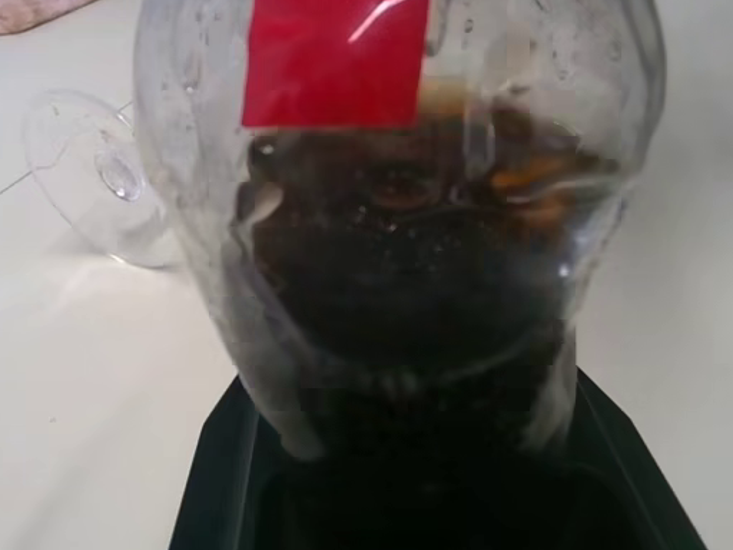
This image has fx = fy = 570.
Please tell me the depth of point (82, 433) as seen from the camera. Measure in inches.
7
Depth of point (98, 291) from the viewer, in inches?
9
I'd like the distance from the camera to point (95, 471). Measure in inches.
6
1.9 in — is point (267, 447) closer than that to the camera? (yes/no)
No.
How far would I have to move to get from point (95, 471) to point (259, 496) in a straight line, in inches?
5
